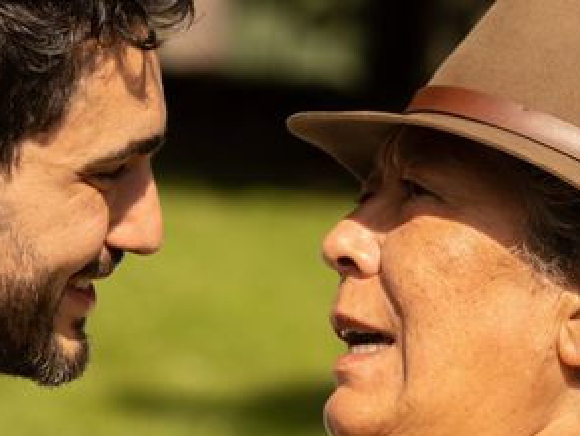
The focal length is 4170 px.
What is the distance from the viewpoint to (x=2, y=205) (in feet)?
19.0

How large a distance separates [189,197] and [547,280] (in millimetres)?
35072

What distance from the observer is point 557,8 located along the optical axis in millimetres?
6096

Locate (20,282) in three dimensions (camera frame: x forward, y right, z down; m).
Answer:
(5.87, -0.38, 0.09)

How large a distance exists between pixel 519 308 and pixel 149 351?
2242 centimetres

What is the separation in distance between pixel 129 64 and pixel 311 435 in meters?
17.8

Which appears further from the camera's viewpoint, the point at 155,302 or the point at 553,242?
the point at 155,302

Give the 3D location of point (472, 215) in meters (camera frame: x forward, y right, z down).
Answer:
(6.04, 0.26, 0.00)

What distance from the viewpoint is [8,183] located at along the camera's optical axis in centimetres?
578

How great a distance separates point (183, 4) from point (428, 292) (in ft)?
1.91

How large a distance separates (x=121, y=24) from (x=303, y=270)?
28288mm

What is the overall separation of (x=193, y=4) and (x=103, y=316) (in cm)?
2424

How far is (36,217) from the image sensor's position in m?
5.84

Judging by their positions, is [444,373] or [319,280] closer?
[444,373]

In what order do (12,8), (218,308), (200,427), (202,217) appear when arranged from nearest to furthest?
(12,8) → (200,427) → (218,308) → (202,217)

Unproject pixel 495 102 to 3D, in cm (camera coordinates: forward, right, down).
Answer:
(591, 29, -16)

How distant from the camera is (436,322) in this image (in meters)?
6.00

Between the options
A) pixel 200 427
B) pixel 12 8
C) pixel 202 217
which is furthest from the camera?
pixel 202 217

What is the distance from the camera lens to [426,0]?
173ft

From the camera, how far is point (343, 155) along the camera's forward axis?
683 cm

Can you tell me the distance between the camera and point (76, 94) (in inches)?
231

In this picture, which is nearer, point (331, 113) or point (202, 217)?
point (331, 113)

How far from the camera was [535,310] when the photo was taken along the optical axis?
5901mm
